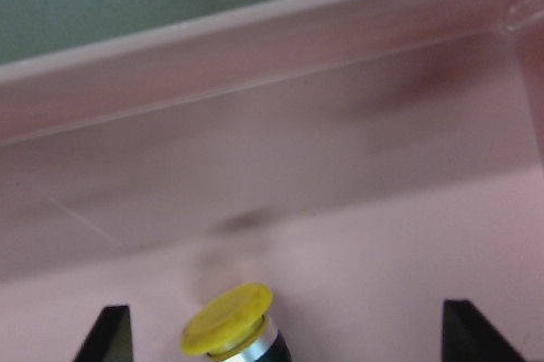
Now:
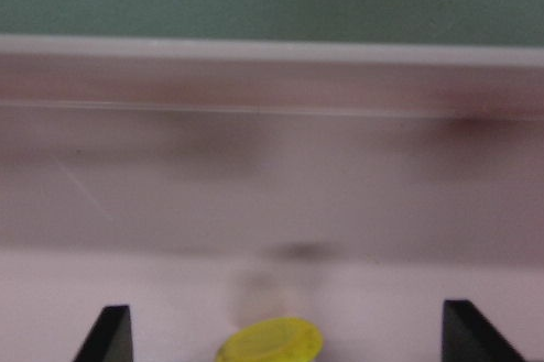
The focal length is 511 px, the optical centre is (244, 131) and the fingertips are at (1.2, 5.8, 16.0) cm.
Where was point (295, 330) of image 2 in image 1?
[246, 294]
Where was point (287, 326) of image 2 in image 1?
[240, 292]
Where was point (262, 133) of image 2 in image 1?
[191, 120]
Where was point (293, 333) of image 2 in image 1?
[244, 297]
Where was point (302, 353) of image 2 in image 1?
[250, 313]
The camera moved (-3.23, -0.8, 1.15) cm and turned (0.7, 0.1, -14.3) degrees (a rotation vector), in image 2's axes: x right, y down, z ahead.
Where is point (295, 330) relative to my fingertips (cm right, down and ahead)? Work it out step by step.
Same point in image 1: (246, 294)
Lens distortion: small
With the camera's turn undone = (246, 294) rotated by (-0.7, -0.1, 14.3) degrees = (204, 296)
Disparity in x = 204 - 295 = -91 px
Pixels from centre = 204 - 244 = -40 px
Depth = (focal length · move right - pixels from centre · move ahead) / disparity = (511 · (-3.23) - (-40) · 1.15) / (-91) = (-1650.53 - (-46)) / (-91) = -1604.53 / (-91) = 17.6 cm
Right of the camera = (x - centre x) · depth / focal length = (295 - 244) · 17.6 / 511 = 1.8 cm
Down from the camera = (y - centre y) · depth / focal length = (330 - 131) · 17.6 / 511 = 6.9 cm
Offset = (right, down, depth) - fingertips = (1.8, 6.9, 17.6) - (1.2, 5.8, 16.0) = (0.6, 1.1, 1.6) cm
Between the fingers? maybe
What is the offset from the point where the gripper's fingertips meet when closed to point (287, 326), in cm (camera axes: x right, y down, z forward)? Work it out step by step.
Same point in image 1: (240, 292)
Lens distortion: small
With the camera's turn undone = (240, 292) rotated by (-0.7, -0.1, 14.3) degrees = (199, 293)
Disparity in x = 199 - 287 = -88 px
Pixels from centre = 199 - 244 = -45 px
Depth = (focal length · move right - pixels from centre · move ahead) / disparity = (511 · (-3.23) - (-45) · 1.15) / (-88) = (-1650.53 - (-51.75)) / (-88) = -1598.78 / (-88) = 18.2 cm
Right of the camera = (x - centre x) · depth / focal length = (287 - 244) · 18.2 / 511 = 1.5 cm
Down from the camera = (y - centre y) · depth / focal length = (326 - 131) · 18.2 / 511 = 6.9 cm
Offset = (right, down, depth) - fingertips = (1.5, 6.9, 18.2) - (1.2, 5.8, 16.0) = (0.3, 1.1, 2.2) cm
Between the fingers? no
